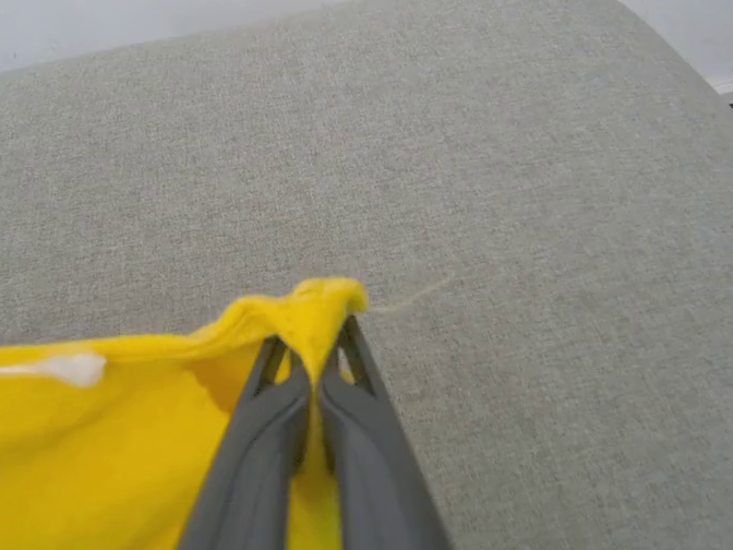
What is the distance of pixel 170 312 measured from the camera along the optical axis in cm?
20.7

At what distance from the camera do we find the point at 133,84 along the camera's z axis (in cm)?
29.2

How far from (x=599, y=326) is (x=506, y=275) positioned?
0.038 m

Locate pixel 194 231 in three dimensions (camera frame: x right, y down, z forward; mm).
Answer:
(-75, -19, 228)

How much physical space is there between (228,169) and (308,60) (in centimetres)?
9.6

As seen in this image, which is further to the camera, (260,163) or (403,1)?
(403,1)

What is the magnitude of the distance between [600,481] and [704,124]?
0.641ft

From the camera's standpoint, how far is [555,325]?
210mm

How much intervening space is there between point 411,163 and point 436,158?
1.2 cm

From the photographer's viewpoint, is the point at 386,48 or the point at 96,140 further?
the point at 386,48

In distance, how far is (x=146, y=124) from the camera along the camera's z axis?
0.885 feet

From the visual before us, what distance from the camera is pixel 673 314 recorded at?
8.49 inches

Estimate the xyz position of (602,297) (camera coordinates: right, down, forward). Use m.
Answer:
(0.091, 0.008, 0.217)

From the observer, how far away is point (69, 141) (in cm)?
26.4

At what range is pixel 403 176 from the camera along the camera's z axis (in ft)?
0.809

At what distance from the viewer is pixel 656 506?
0.593ft

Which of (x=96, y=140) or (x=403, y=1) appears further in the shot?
(x=403, y=1)
